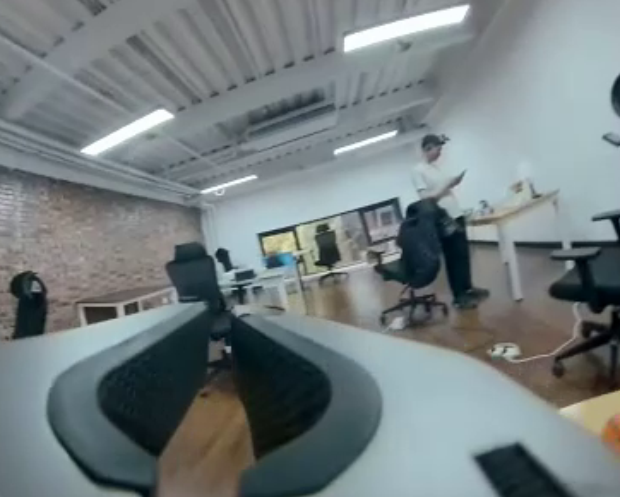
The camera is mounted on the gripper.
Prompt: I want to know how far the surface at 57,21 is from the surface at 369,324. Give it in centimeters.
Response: About 391.6 cm

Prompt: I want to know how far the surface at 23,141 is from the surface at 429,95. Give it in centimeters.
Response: About 585.6 cm

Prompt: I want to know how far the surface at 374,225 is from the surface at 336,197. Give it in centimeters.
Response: About 103.9 cm

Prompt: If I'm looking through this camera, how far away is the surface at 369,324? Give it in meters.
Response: About 2.863 m

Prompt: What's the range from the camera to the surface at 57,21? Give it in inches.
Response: About 29.7 in

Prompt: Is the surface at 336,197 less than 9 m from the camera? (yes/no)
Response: Yes

